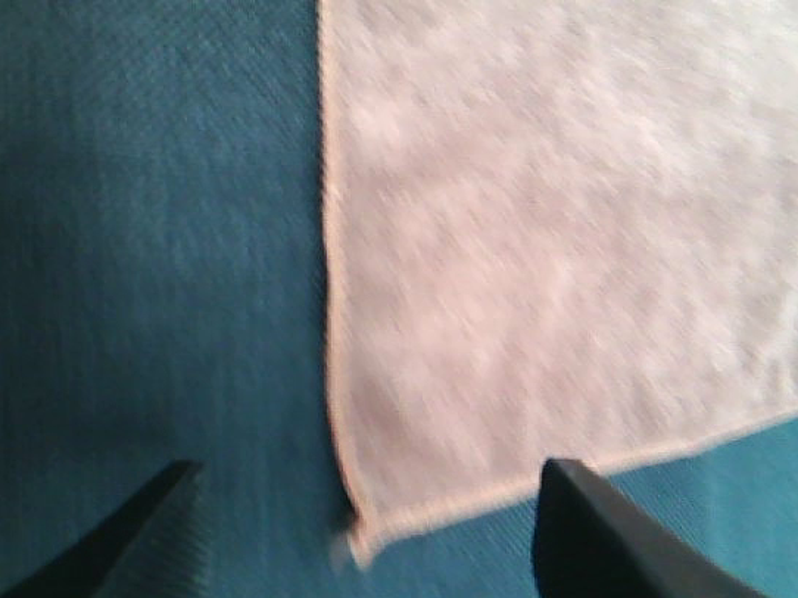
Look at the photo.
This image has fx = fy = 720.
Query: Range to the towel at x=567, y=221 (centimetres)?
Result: around 21.1 cm
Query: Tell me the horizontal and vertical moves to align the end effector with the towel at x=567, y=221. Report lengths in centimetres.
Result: right 5.8 cm / up 2.5 cm
